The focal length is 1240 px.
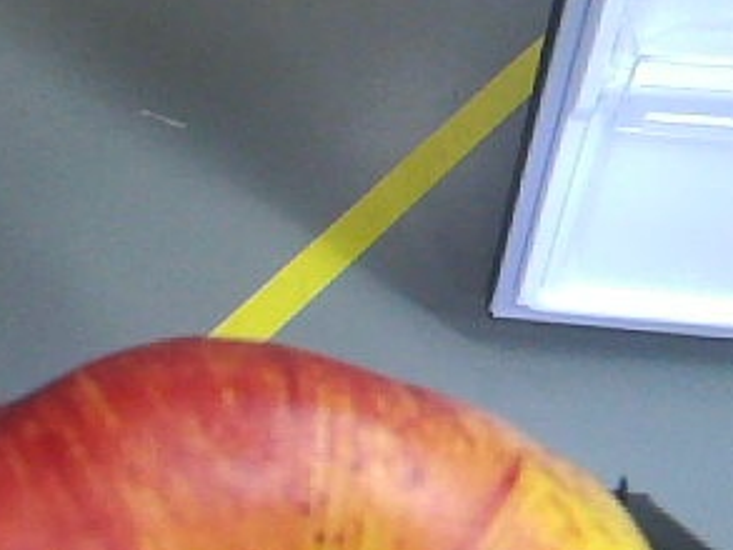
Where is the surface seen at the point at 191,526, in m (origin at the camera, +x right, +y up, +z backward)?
(-0.013, -0.018, -0.090)

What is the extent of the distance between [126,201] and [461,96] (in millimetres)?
468

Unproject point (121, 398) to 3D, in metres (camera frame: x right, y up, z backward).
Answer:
(-0.019, -0.010, -0.095)

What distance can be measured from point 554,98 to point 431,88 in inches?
22.62

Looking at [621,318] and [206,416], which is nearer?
[206,416]

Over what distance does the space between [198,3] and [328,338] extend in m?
0.62

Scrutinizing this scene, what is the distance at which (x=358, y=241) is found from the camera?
1.48 m

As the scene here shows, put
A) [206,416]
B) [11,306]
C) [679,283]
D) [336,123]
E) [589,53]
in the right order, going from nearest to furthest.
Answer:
[206,416], [589,53], [679,283], [11,306], [336,123]

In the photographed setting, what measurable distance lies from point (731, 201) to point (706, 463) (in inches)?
11.55

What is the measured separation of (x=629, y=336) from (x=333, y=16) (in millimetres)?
641

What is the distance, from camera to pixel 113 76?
1.64m

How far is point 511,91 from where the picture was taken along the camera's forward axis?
1661 millimetres

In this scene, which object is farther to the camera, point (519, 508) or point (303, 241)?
point (303, 241)

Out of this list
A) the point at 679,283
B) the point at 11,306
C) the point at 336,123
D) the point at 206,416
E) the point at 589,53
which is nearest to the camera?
the point at 206,416

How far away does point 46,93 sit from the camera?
1.62 m

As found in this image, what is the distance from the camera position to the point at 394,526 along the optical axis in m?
0.09

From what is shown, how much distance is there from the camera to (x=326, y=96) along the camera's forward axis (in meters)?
1.64

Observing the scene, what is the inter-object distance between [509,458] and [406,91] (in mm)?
1573

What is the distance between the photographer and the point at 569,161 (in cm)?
114.3

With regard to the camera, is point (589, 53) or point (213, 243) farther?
point (213, 243)

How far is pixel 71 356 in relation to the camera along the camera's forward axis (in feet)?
4.44

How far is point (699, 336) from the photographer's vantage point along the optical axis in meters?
1.42

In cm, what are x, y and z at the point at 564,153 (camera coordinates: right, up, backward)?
(17.7, 11.0, -113.3)
